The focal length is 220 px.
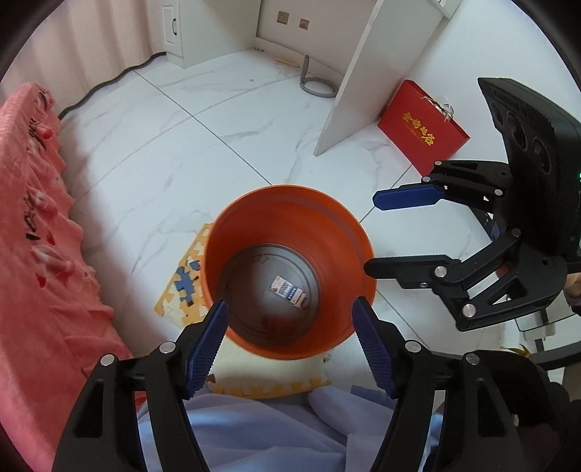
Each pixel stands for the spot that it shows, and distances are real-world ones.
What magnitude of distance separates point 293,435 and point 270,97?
1166mm

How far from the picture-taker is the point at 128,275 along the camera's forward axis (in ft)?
1.746

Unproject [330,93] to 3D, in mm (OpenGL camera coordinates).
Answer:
(220, 816, -944)

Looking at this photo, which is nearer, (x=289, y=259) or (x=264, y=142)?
(x=289, y=259)

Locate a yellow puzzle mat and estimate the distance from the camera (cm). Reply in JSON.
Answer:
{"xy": [182, 283], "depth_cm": 54.0}

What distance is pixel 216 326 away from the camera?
99 millimetres

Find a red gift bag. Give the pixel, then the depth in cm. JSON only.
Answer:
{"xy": [421, 127], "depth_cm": 71.8}

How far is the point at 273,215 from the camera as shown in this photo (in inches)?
15.34

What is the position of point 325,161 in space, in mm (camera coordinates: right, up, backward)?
(140, 328, -780)

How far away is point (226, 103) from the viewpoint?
0.816 m

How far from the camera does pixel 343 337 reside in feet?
0.804

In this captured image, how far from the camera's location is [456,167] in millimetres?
136

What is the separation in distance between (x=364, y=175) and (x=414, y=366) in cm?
83.7

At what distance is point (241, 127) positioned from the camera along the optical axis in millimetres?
775

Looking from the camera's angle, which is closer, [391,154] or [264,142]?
[264,142]

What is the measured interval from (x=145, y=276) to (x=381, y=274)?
627mm

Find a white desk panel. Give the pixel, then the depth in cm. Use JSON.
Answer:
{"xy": [360, 73], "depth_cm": 45.9}

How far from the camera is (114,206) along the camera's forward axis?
58.5cm

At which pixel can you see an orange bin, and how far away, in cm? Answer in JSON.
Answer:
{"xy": [291, 203], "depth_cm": 34.0}

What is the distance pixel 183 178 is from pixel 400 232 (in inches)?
30.82

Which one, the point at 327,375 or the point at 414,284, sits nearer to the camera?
the point at 414,284
